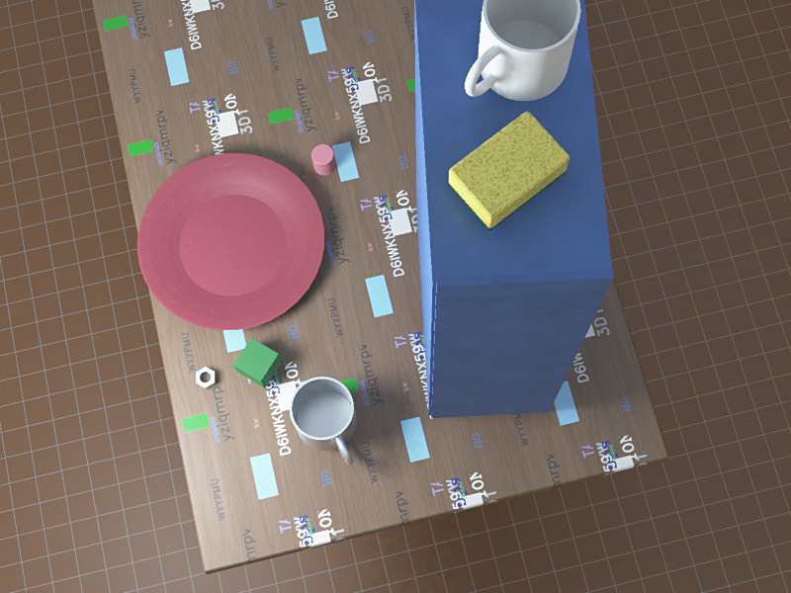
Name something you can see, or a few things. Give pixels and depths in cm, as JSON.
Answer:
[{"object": "plate", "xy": [230, 241], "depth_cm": 184.1}, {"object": "mug", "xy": [324, 415], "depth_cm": 176.6}]

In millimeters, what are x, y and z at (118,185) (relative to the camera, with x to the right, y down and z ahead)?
(-544, -218, 2521)

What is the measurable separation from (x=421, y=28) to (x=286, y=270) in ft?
2.097

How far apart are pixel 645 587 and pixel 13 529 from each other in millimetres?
1142

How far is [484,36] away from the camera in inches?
45.87

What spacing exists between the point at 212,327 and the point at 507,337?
0.561m

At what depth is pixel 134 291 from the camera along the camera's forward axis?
2.458 meters

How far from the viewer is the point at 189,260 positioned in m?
1.834

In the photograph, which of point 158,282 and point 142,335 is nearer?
point 158,282

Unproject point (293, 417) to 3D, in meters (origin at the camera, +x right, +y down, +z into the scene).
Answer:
(-0.135, 0.159, 1.691)

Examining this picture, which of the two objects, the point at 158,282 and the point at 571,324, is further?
the point at 158,282

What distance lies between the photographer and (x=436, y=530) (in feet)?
7.603

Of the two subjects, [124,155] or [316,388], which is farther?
[124,155]

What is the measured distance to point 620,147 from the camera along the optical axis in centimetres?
252.4

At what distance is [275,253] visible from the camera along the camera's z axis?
1.835 metres

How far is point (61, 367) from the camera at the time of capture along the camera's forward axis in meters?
2.418

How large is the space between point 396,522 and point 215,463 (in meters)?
0.261

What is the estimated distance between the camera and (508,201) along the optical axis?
45.72 inches
